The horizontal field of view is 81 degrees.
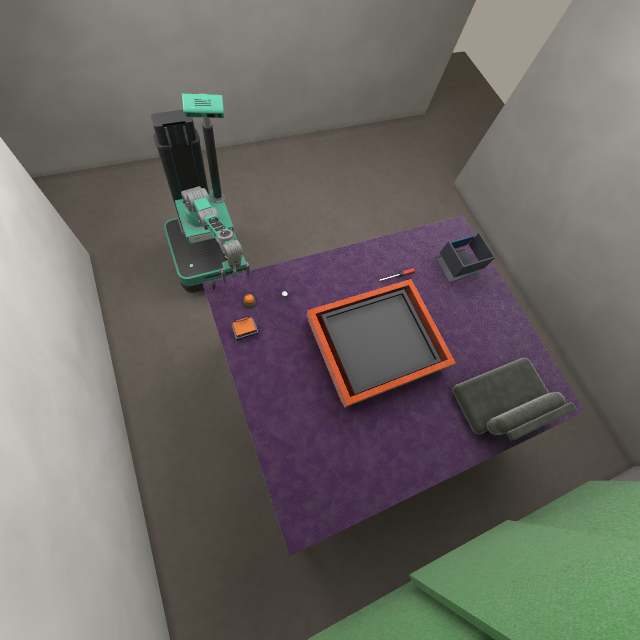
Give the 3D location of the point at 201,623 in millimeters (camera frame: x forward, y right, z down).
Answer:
(2013, -642, 1644)

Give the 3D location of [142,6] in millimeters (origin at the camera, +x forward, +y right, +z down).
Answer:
(2233, -1066, -1883)

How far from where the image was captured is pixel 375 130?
12.234 feet

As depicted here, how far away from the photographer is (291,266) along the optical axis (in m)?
2.090

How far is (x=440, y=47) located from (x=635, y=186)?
2.094 metres

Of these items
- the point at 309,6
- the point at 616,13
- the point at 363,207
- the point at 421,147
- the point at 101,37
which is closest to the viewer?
the point at 616,13

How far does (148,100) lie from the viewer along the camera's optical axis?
2739mm

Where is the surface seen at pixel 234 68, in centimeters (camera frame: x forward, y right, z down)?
(276.6, -63.6, -187.1)

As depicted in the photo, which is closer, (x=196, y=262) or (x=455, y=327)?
(x=455, y=327)

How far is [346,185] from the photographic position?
3388 millimetres

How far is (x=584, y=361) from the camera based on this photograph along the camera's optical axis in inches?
112.40

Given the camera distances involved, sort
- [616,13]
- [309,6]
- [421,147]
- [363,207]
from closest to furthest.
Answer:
[616,13] < [309,6] < [363,207] < [421,147]

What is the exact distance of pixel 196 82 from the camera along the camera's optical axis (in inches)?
108.38

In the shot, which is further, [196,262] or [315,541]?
[196,262]

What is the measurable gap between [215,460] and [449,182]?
318.3 centimetres

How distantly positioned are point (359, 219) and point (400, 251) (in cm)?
112.6

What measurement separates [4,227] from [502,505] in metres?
3.161

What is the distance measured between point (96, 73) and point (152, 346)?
1.843m

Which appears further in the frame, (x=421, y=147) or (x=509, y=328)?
(x=421, y=147)

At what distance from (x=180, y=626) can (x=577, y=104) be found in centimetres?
387.1

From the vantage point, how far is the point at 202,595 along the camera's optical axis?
6.763 feet

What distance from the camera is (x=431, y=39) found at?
3171mm

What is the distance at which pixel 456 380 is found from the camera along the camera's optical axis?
6.448 ft
